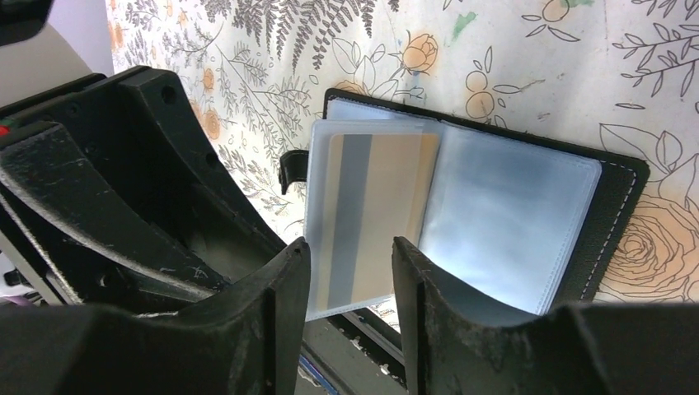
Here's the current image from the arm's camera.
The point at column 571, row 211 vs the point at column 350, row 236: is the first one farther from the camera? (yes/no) No.
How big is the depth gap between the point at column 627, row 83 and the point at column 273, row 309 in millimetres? 37
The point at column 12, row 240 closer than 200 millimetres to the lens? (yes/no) Yes.
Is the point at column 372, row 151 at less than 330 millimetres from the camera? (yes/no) Yes.
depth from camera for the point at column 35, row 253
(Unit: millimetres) 129
